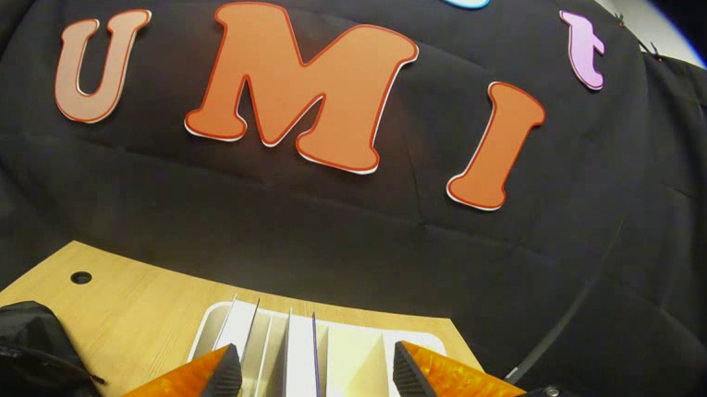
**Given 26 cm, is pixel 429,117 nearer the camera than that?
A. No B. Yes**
A.

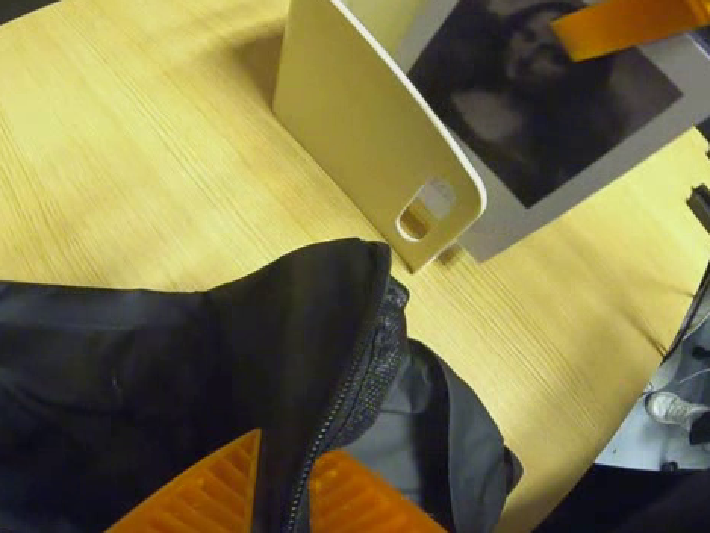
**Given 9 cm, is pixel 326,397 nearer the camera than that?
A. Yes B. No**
B.

